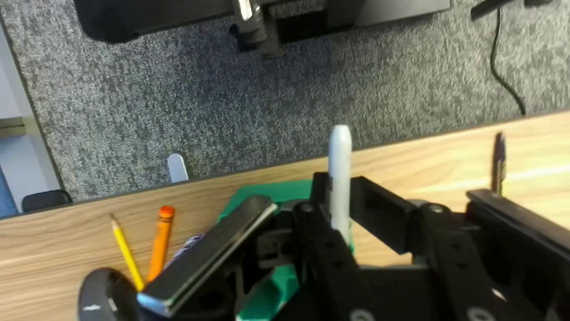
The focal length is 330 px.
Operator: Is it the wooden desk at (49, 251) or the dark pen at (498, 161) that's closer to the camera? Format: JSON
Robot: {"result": "dark pen"}
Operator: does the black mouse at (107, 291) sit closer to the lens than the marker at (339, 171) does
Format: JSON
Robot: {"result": false}
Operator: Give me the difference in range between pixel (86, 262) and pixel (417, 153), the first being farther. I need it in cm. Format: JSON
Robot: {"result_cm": 6.4}
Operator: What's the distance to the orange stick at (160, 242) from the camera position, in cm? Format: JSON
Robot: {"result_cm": 37.5}
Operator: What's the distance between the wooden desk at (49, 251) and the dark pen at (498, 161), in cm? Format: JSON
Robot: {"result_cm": 52.5}
